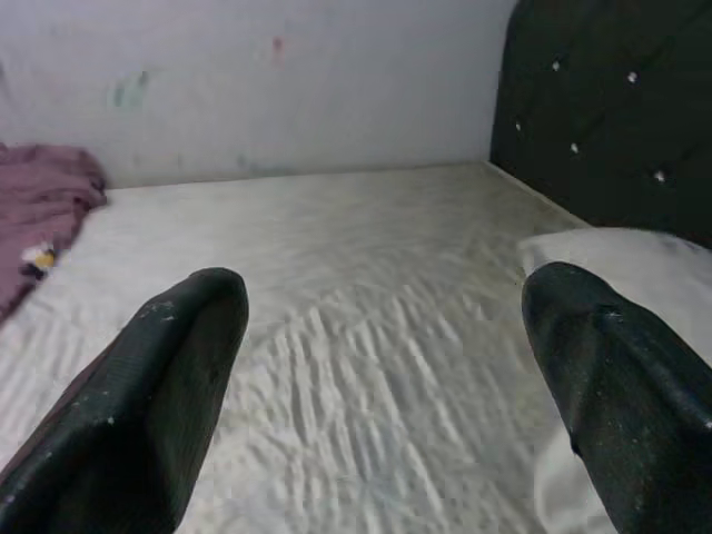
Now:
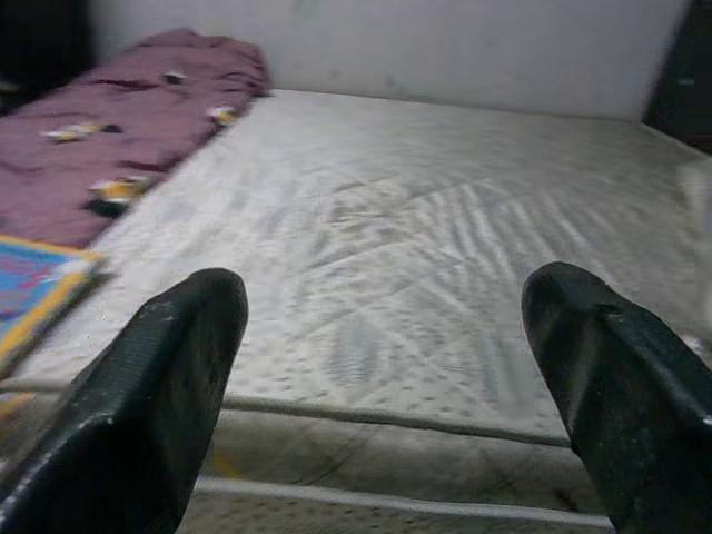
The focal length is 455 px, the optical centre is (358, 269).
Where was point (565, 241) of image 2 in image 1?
[412, 375]
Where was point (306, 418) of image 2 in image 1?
out of view
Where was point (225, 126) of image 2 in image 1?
[44, 272]
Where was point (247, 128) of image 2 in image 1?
[73, 267]
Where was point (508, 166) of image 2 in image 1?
[361, 261]
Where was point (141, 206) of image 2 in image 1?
out of view
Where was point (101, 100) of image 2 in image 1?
out of view
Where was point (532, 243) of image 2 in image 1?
[378, 388]
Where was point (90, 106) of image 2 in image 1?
out of view
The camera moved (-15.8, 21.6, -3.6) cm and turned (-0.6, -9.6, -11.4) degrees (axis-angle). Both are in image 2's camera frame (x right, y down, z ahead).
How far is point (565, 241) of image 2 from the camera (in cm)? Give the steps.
Match in image 1: (412, 375)
Lens distortion: small
With the camera's turn undone = (412, 375) rotated by (0.6, 9.6, 11.4) degrees = (468, 390)
Disparity in y = 390 − 241 = 149 px
Pixels from centre = 390 − 269 = 121 px
Depth = (focal length × move down − pixels from centre × move ahead) / disparity = (455 × 21.6 − 121 × (-3.6)) / 149 = (9828 − (-435.6)) / 149 = 10263.6 / 149 = 68.9 cm
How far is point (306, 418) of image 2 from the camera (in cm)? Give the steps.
Match in image 1: out of view, so can't triangulate
Depth by eye ≈ 38.0 cm
